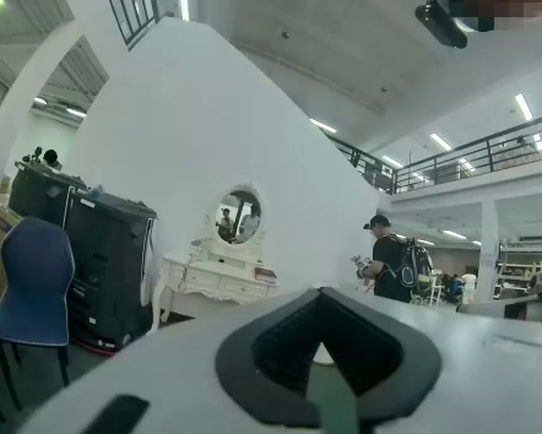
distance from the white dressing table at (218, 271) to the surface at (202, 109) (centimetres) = 166
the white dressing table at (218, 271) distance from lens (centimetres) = 149
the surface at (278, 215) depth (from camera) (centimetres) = 195
